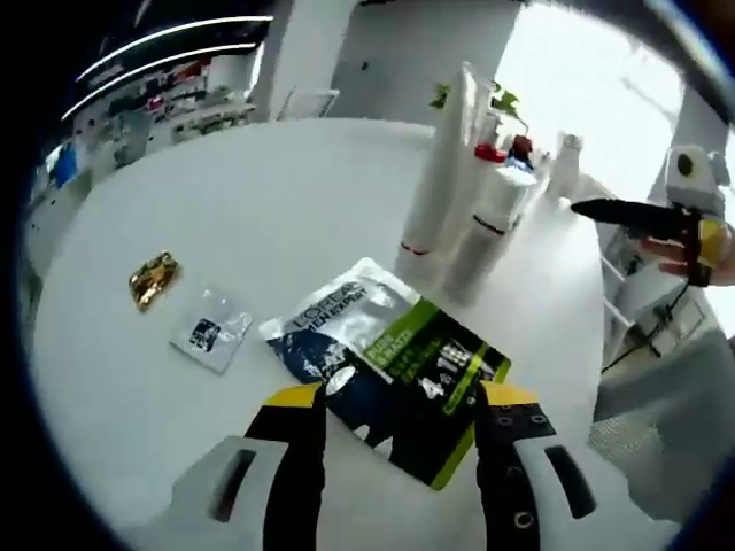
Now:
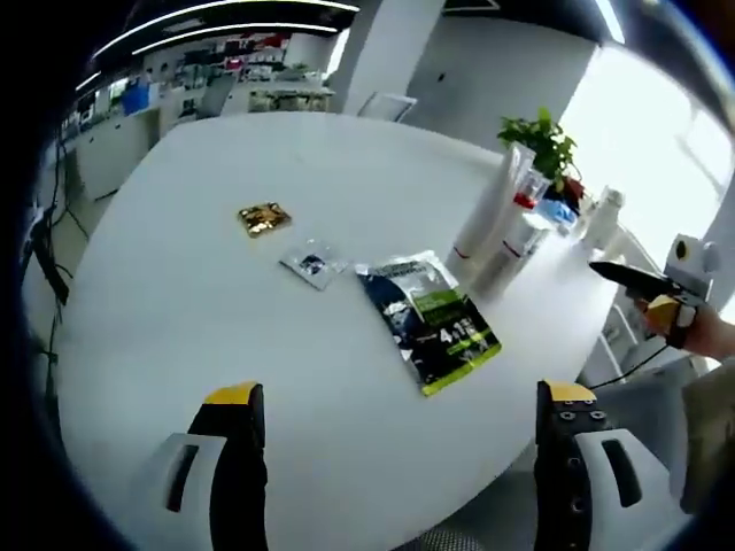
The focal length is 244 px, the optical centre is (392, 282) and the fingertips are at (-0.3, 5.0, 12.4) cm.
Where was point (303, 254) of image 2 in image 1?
[193, 321]
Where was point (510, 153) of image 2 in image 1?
[463, 86]
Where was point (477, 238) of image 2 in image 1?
[433, 220]
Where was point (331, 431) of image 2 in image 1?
out of view
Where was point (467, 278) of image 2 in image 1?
[433, 280]
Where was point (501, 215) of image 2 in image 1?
[461, 180]
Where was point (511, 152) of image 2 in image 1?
[465, 84]
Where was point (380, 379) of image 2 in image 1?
[360, 501]
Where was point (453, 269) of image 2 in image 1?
[407, 275]
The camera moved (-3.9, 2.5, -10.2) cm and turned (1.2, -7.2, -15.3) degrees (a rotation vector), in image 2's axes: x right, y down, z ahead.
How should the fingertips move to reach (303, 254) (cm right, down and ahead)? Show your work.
In image 1: (193, 321)
Lens distortion: too large to triangulate
Depth by eye: about 26.5 cm
Right of the camera: about -10.2 cm
Down from the camera: about -3.2 cm
From the fingertips = (right, down, depth) - fingertips = (-10.2, -3.2, 26.5) - (-0.3, 5.0, 12.4) = (-9.9, -8.2, 14.1) cm
Would closing now pinch that exact spot? no
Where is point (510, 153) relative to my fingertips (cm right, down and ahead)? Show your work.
In image 1: (463, 86)
Lens distortion: too large to triangulate
Depth by eye: about 20.0 cm
Right of the camera: about 11.9 cm
Down from the camera: about -13.0 cm
From the fingertips = (right, down, depth) - fingertips = (11.9, -13.0, 20.0) - (-0.3, 5.0, 12.4) = (12.2, -18.0, 7.6) cm
Would closing now pinch that exact spot? no
